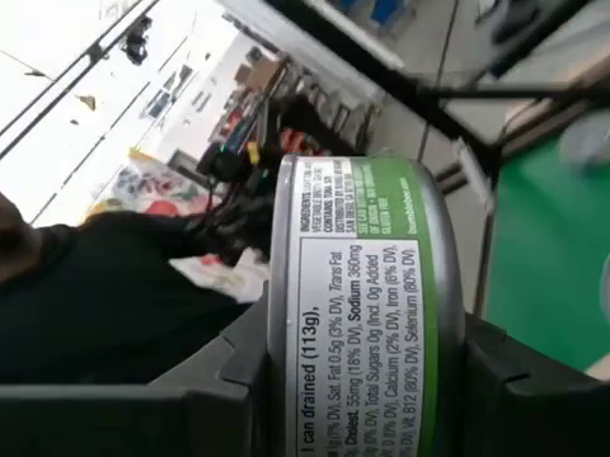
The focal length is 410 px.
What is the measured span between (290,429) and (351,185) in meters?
0.046

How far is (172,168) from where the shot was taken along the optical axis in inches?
150.37

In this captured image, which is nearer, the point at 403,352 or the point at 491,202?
the point at 403,352

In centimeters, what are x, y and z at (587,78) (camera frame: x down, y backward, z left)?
(-26.5, -71.3, -49.8)

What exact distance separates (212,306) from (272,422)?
0.816 meters

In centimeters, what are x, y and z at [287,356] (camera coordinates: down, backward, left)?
(2.0, -6.6, 0.3)

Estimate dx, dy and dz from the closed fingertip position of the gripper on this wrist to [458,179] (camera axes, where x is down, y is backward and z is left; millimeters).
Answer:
(-126, -789, -324)

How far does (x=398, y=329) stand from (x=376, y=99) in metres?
4.714

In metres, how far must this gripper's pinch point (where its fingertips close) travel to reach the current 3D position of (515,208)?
0.710

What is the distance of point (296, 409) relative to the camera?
66 mm

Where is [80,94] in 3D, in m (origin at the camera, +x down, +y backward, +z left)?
(-1.263, -3.869, 2.112)

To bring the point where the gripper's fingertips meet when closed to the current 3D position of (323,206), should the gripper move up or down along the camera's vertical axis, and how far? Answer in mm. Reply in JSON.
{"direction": "up", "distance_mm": 23}

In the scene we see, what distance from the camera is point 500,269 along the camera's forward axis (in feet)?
2.213

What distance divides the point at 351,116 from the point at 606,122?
13.058 ft

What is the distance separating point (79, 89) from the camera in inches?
152.43

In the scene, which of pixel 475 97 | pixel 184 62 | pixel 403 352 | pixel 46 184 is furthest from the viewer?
pixel 184 62

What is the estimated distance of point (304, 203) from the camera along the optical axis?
0.078 m

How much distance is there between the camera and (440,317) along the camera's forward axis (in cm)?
6.7

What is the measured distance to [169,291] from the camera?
2.690 ft

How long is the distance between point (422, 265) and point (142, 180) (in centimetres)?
391.9

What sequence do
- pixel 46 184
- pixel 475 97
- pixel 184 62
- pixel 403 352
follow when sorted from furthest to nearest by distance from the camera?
pixel 184 62
pixel 46 184
pixel 475 97
pixel 403 352

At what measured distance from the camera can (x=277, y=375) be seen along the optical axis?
0.218ft

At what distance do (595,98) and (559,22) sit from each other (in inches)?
11.88

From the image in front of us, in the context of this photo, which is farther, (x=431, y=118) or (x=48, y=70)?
(x=48, y=70)

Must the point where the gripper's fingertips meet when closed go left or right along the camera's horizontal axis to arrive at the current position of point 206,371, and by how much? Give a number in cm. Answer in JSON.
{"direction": "left", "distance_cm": 2.6}

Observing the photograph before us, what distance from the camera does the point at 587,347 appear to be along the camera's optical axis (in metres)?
0.484

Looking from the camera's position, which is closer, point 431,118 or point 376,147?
point 431,118
